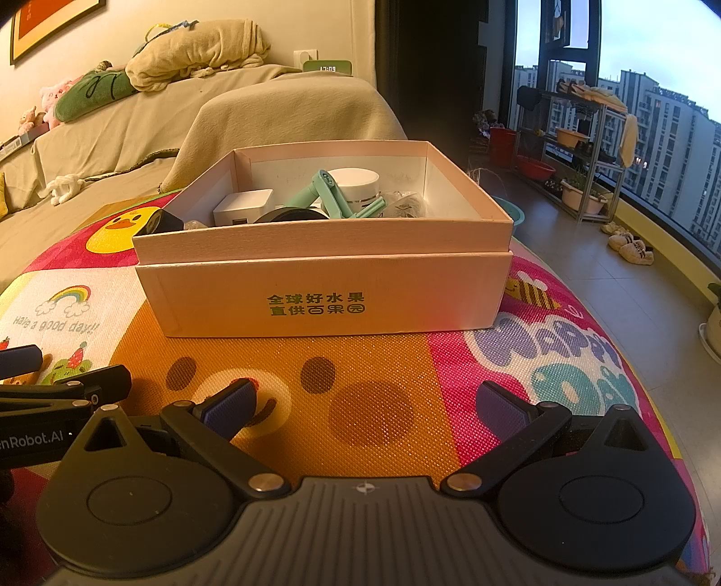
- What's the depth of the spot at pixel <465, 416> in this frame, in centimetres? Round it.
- 14 centimetres
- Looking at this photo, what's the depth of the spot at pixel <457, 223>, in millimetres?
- 147 millimetres
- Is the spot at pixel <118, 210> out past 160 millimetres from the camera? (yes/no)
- yes
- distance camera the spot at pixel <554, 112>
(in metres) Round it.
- 2.03 metres
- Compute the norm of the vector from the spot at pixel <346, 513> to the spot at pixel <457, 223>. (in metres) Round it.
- 0.13 metres
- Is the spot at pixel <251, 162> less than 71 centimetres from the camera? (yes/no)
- yes
